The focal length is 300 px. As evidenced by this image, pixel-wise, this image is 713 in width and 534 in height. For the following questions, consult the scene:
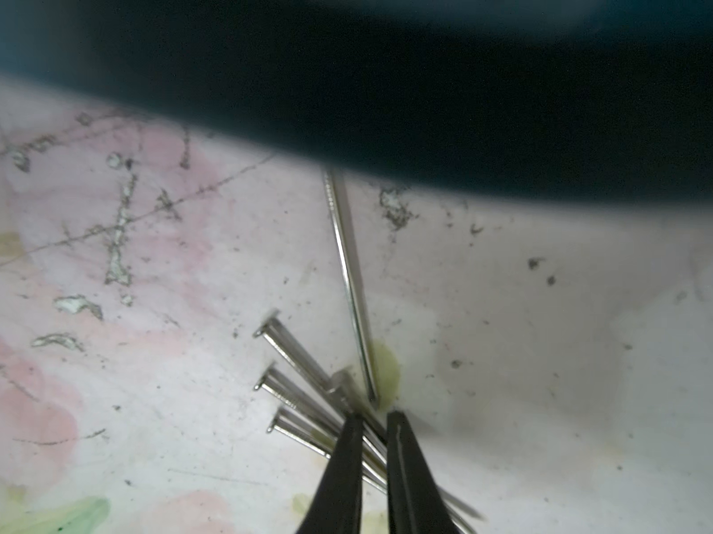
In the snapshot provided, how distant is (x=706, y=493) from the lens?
0.284 ft

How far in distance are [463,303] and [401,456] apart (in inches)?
1.57

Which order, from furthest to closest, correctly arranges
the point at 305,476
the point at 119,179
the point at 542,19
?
the point at 305,476 > the point at 119,179 > the point at 542,19

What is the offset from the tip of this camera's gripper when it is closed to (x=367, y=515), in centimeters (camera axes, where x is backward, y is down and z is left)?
(-1.7, 3.7, 0.2)

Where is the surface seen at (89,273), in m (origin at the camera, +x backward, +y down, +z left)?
(-0.101, 0.002, 0.086)

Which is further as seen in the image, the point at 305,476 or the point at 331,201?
the point at 305,476

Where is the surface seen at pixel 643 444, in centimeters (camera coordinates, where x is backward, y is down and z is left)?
(-8.6, 4.9, -8.6)

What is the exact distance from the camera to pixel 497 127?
6.8 cm

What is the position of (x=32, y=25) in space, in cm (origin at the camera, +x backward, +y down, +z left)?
(-8.0, -5.8, 8.3)

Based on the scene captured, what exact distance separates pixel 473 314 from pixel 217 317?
0.08m

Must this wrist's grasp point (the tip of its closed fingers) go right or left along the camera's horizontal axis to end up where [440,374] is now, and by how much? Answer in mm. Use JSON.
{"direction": "right", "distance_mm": 20}

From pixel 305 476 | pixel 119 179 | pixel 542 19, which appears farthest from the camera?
pixel 305 476

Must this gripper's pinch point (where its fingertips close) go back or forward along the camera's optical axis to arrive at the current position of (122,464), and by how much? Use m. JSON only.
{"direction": "forward", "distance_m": 0.031}

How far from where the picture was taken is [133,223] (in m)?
0.09

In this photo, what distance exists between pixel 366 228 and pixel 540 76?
5.1 cm

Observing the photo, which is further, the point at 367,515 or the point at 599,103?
the point at 367,515

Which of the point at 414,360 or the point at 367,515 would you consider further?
the point at 367,515

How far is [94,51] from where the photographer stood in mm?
79

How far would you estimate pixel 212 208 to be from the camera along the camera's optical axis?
87 mm

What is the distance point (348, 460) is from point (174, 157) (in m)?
0.09

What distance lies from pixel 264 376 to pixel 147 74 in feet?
0.28

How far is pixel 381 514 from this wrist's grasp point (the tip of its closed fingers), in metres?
0.04

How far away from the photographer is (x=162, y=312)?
101 millimetres

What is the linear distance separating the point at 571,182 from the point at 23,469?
0.752 ft

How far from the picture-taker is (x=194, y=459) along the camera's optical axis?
11.9 cm

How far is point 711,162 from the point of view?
0.06m

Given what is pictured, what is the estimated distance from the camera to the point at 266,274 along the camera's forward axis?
0.296ft
